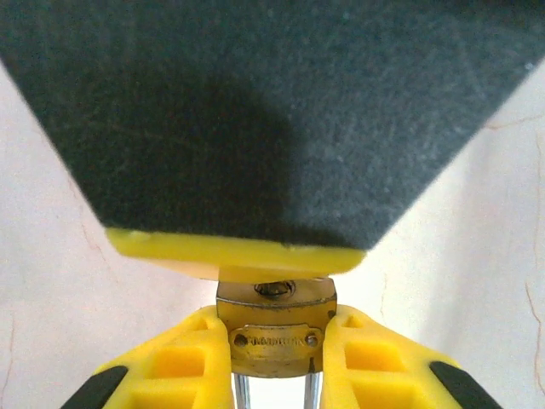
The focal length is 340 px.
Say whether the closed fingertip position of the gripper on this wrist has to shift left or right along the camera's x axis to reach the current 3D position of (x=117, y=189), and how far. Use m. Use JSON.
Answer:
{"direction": "left", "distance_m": 0.019}

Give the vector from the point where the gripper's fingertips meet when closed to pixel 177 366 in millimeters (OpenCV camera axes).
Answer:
(-21, -1, -25)

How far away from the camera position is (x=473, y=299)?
15.8 cm

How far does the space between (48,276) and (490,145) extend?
317 millimetres

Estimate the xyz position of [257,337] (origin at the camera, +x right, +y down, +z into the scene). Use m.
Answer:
(-0.004, 0.032, 0.080)

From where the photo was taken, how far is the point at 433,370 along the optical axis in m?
0.061

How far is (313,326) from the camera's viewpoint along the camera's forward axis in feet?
0.266

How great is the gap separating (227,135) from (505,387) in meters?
0.182

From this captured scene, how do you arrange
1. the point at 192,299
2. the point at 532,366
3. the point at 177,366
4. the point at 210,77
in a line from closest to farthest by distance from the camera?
the point at 210,77 < the point at 177,366 < the point at 532,366 < the point at 192,299

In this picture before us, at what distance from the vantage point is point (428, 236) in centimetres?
16.9

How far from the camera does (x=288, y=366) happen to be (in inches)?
3.22

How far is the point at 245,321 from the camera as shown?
81 millimetres

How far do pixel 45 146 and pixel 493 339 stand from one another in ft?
1.140

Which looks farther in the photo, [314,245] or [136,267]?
[136,267]

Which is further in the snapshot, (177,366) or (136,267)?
(136,267)

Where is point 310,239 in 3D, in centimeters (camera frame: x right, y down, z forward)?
(0.5, 0.5, 4.4)

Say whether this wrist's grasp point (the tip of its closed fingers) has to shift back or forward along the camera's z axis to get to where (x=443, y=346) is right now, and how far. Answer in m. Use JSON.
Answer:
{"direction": "forward", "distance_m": 0.067}

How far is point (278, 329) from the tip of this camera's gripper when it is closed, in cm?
1.5

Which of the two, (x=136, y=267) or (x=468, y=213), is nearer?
(x=468, y=213)

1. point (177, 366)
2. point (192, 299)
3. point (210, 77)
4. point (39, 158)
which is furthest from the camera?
point (39, 158)

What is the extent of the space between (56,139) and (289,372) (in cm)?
7.3

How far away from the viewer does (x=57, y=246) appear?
10.52 inches

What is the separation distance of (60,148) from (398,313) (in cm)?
17.1

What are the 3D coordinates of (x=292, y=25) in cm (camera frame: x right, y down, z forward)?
(0.2, -1.6, 3.0)

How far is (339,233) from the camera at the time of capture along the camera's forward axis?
0.044 meters

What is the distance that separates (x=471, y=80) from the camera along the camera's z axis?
0.034 meters
